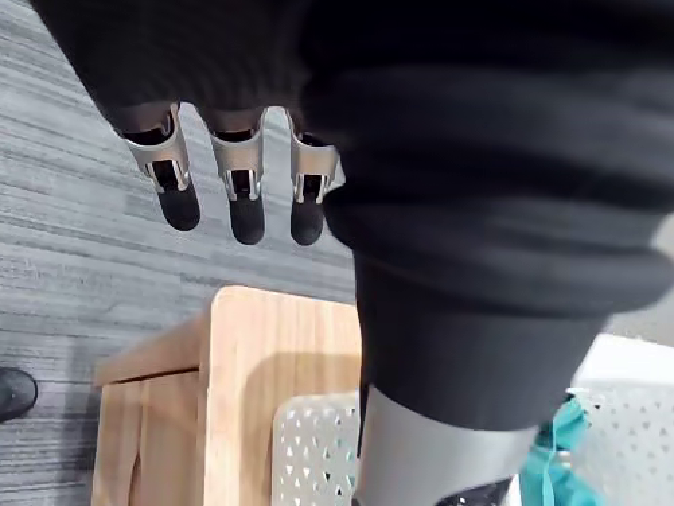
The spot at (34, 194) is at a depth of 59.5 centimeters.
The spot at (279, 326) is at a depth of 24.2 centimeters.
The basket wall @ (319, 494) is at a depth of 18.3 centimeters.
